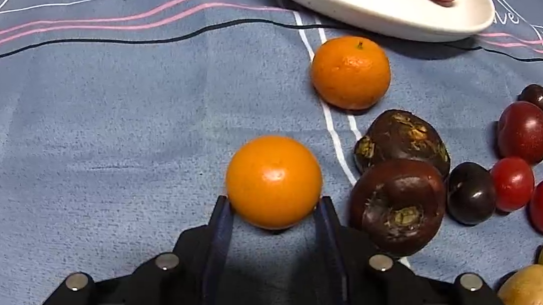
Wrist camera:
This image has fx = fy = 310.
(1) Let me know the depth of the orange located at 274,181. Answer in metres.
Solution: About 0.105 m.
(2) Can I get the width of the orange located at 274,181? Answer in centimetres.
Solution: About 3.5 cm.
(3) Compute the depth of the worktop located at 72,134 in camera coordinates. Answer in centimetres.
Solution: About 14.0 cm.
